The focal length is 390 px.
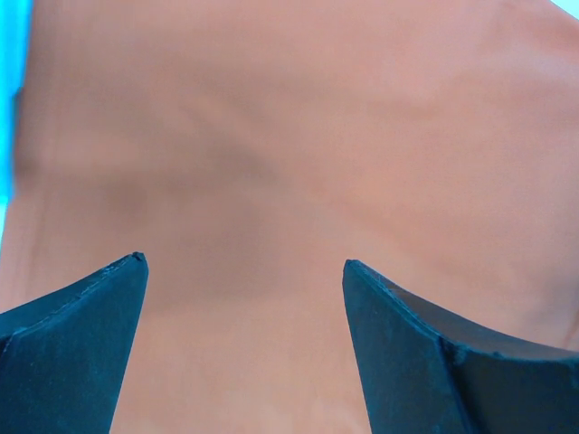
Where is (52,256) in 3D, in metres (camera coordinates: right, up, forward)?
(-0.127, -0.021, 0.198)

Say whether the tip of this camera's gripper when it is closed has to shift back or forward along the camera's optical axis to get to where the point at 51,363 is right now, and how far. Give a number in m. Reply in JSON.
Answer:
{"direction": "back", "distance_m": 0.074}

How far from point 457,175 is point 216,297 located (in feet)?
0.636

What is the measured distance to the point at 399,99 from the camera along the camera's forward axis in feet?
0.848

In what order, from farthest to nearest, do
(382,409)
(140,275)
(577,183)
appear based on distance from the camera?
(577,183) → (140,275) → (382,409)

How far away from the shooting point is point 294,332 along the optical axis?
0.910 feet

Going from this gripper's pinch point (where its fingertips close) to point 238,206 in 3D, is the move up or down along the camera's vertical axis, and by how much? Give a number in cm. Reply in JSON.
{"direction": "up", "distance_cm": 2.5}

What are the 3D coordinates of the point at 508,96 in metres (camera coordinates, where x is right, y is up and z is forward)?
(0.157, 0.087, 0.295)

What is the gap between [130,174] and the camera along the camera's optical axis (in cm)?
20.3

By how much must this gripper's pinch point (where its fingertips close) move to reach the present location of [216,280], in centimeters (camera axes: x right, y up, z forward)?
(-2.8, -2.1, 9.3)

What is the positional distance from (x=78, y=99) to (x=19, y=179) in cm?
4.9

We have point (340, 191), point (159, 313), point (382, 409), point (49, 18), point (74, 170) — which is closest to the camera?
point (382, 409)

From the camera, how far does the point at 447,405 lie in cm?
6.3

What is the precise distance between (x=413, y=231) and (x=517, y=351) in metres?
0.230

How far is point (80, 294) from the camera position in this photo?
0.097m

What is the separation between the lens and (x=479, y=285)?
342mm

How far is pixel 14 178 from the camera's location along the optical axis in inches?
7.06

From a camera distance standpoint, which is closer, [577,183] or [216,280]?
[216,280]

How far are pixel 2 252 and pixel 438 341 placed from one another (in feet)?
0.683

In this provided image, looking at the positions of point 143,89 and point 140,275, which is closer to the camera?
point 140,275

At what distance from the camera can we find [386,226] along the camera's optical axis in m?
0.284

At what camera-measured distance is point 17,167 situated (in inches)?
7.09

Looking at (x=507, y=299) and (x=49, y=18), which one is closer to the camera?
(x=49, y=18)

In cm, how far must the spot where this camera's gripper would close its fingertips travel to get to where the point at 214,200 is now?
8.7

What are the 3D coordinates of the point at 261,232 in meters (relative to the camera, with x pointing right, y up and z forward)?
(-0.018, -0.010, 0.245)

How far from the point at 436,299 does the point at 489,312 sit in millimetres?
68

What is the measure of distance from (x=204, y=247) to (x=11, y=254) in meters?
0.102
